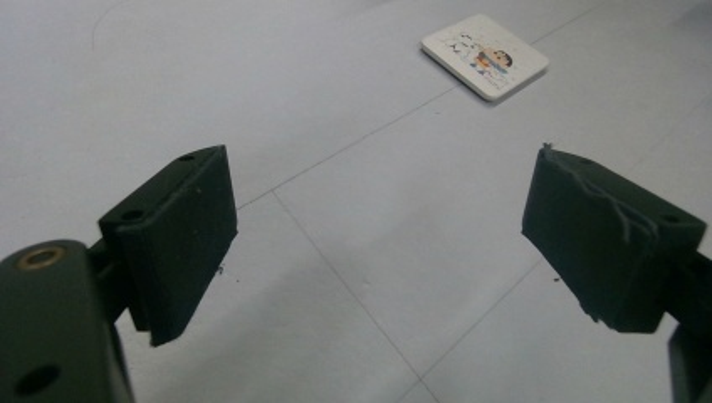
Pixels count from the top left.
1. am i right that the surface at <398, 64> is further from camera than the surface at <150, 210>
yep
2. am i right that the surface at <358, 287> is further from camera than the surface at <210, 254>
yep
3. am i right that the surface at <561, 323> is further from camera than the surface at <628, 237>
yep
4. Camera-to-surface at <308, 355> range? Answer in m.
0.124 meters
